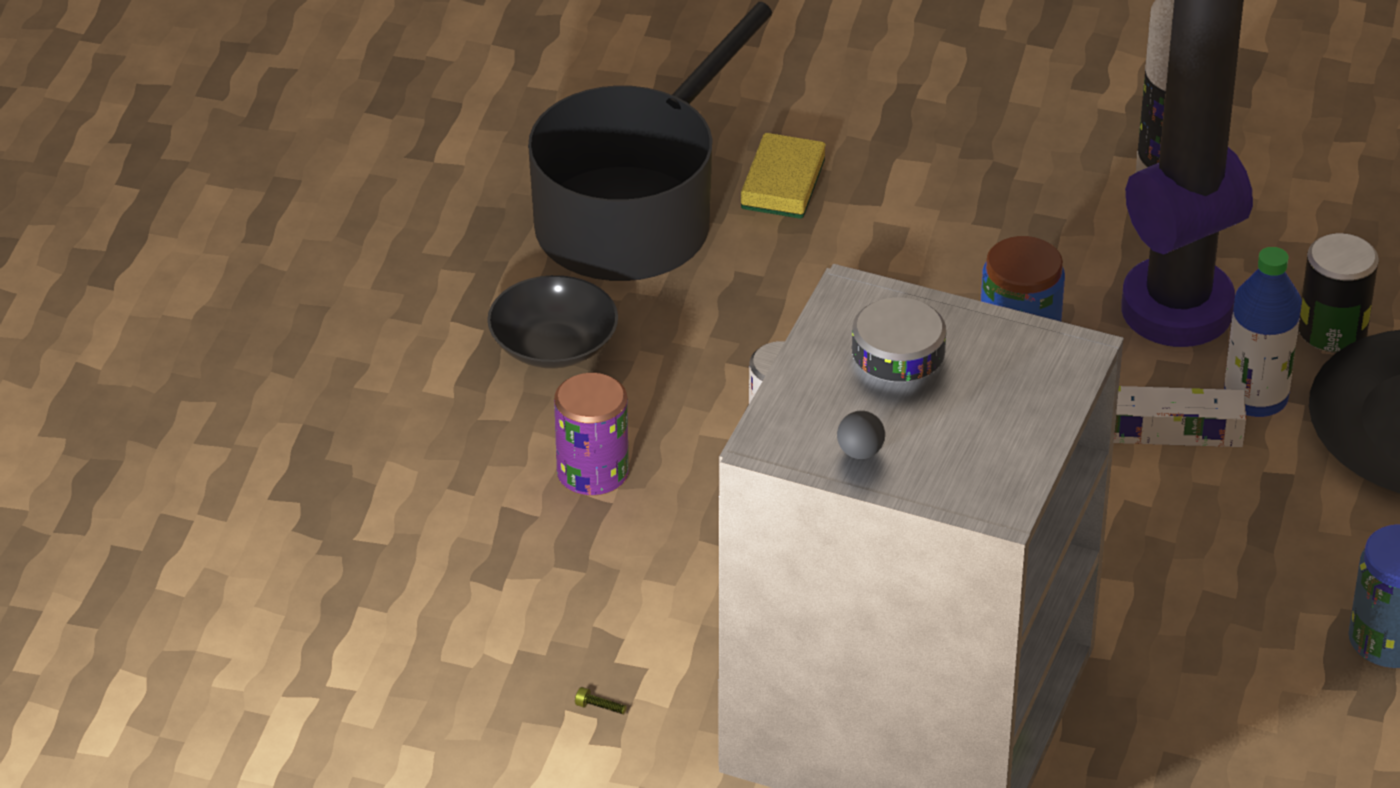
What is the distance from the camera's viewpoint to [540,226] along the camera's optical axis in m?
4.323

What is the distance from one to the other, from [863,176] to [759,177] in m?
0.124

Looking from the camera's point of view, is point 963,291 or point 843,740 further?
point 963,291

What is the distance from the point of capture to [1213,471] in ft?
13.397

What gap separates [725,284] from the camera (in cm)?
430.0

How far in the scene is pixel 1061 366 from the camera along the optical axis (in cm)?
359.6

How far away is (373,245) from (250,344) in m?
0.203

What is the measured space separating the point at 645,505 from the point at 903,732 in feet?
1.679

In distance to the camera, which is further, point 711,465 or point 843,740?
point 711,465

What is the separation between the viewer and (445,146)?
14.684 ft

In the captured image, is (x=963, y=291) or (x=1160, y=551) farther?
(x=963, y=291)

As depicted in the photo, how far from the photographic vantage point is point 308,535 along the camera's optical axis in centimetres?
401.6

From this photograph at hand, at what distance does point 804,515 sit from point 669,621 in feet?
1.487

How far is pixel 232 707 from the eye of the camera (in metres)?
3.842

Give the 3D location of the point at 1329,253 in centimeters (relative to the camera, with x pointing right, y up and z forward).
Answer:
(66.2, 14.8, 416.8)

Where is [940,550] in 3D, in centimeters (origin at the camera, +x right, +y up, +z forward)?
(21.0, -13.7, 347.0)

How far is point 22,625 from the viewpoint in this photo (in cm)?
392.3
